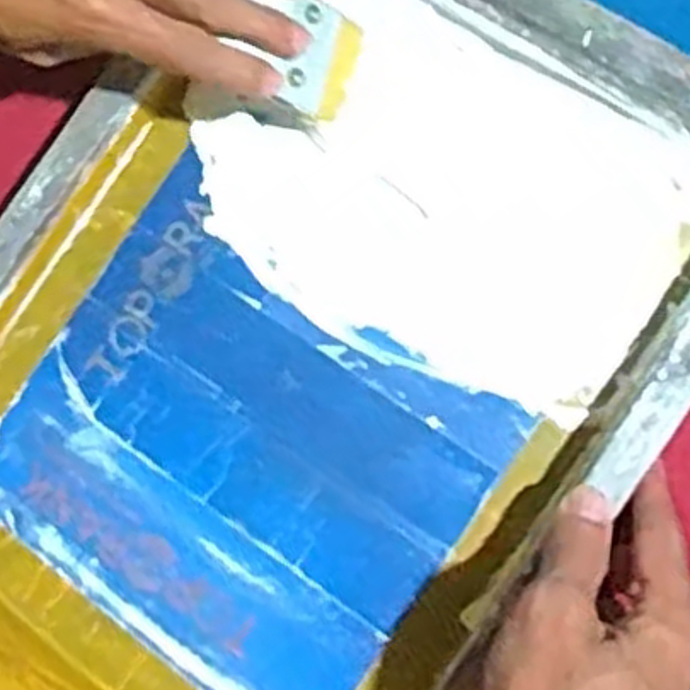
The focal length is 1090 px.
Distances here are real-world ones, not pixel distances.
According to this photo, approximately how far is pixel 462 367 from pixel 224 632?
0.162m

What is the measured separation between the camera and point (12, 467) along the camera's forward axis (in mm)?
530

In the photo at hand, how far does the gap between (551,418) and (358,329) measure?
0.306ft

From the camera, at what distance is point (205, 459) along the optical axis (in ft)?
1.709

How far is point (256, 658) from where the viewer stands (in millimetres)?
512

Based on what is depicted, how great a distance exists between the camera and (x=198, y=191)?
20.85 inches

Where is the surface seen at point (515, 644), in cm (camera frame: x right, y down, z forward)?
(5.8, 10.4, 41.4)

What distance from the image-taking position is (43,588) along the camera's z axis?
524 mm

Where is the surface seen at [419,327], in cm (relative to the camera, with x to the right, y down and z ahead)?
(3.3, -0.9, 51.8)

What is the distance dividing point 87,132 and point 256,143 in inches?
3.26

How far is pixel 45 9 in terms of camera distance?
411mm

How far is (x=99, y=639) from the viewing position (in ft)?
1.704

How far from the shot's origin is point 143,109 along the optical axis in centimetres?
52.7

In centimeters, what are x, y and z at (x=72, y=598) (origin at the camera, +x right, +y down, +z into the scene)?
(-13.0, 11.9, 52.2)

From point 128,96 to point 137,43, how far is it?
68 millimetres

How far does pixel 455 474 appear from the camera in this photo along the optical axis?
0.513 meters
